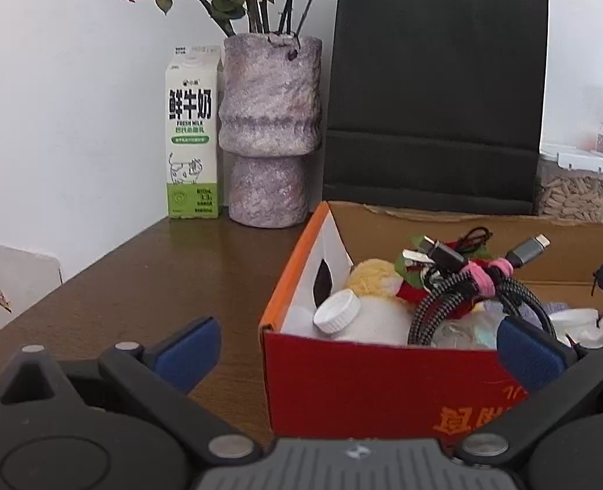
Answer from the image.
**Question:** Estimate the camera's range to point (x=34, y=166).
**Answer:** 0.748 m

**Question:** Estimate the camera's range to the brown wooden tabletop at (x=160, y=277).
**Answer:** 0.412 m

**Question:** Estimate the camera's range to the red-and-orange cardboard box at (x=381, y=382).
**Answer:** 0.195 m

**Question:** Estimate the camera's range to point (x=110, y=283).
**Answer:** 0.396 m

